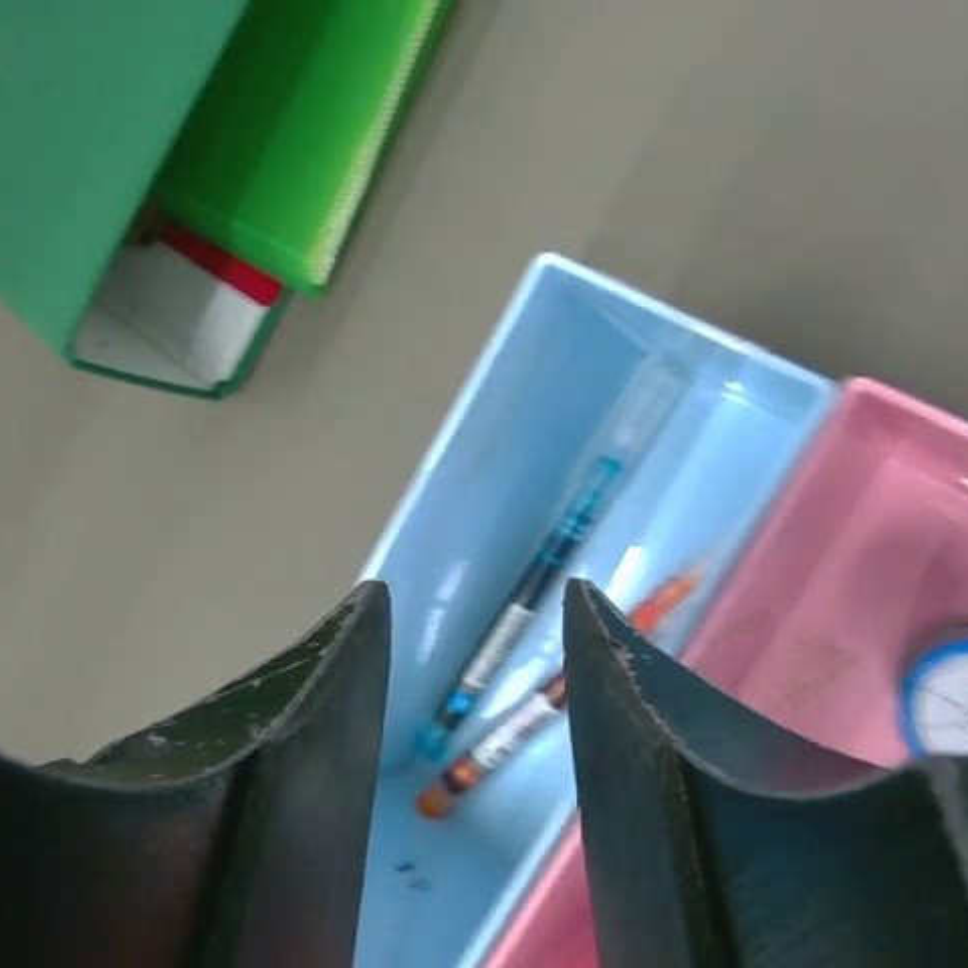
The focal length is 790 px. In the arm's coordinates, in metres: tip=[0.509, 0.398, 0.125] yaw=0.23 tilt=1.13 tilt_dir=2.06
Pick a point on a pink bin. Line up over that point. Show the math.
Pink bin: at (914, 525)
Going straight down, the gripper lands at: (629, 615)
Offset right in the image ≈ 0.076 m
Offset up in the image ≈ 0.020 m
Image right, in the arm's axes = (cos(yaw), sin(yaw)) = (cos(0.23), sin(0.23)) = (0.974, 0.228)
Image up, in the arm's axes = (-sin(yaw), cos(yaw)) = (-0.228, 0.974)
Move = offset right * image right + offset up * image up = 0.076 * (0.974, 0.228) + 0.020 * (-0.228, 0.974) = (0.069, 0.037) m
Goal = tip + move = (0.509, 0.398) + (0.069, 0.037) = (0.578, 0.435) m
Length of the move = sqrt(0.069^2 + 0.037^2) = 0.078 m
Lined up before the move (within 0.02 m)? 0.078 >= 0.02, so no
